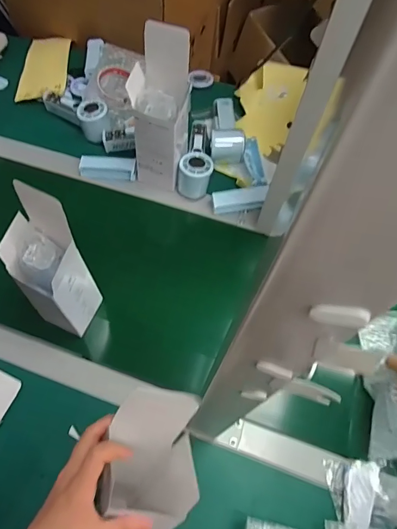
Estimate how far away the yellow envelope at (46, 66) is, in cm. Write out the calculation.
Opposite edges: (41, 38), (41, 99)
True size ≈ 12.9 cm
Apparent size = 99 - 38 = 61 px
Focal length ≈ 400 px
Depth = focal length * true size / apparent size = 400 * 12.9 / 61 = 84.6 cm
